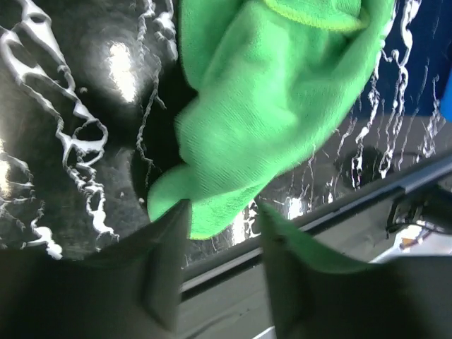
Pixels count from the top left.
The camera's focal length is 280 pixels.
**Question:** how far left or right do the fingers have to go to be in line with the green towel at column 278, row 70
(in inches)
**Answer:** 1.2 right

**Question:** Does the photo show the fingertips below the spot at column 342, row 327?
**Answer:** no

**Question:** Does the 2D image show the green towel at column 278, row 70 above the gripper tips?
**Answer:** yes

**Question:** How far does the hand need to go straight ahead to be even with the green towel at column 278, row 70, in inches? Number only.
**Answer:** 2.4

